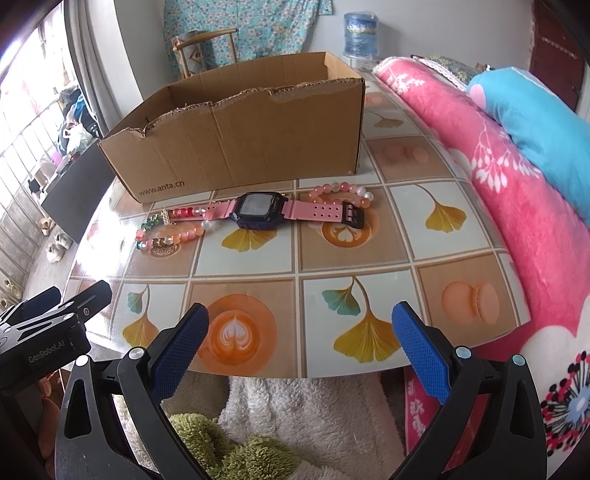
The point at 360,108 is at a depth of 18 centimeters.
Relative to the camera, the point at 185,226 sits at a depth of 22 centimeters.
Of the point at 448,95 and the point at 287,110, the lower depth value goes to the point at 287,110.
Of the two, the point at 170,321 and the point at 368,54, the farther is the point at 368,54.
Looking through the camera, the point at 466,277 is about 16 centimeters away.
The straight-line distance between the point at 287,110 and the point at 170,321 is 21 centimeters.
